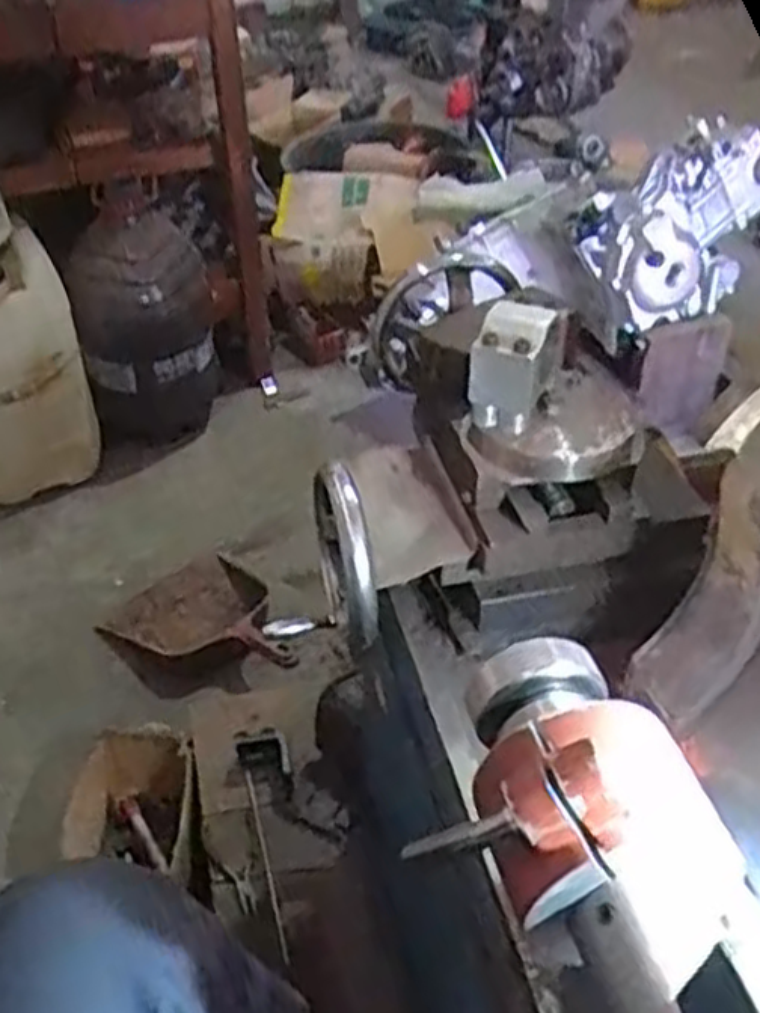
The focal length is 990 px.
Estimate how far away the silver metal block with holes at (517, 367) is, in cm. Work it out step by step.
Opposite edges: (514, 300), (514, 434)
Physical span ≈ 8.7 cm
Apparent span = 434 − 300 = 134 px
Distance from the camera = focal length × physical span / apparent span = 990 × 8.7 / 134 = 64.3 cm
